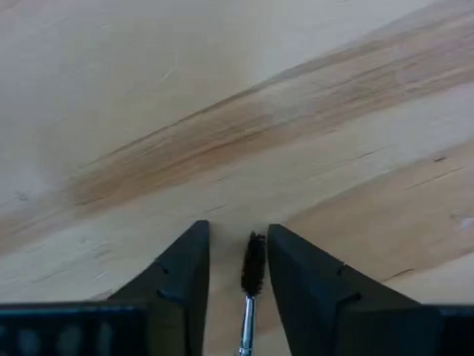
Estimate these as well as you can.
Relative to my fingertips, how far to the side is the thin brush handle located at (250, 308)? Maybe 0.4 cm to the right.
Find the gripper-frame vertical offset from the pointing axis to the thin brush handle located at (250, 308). Target offset 2.9 cm down.
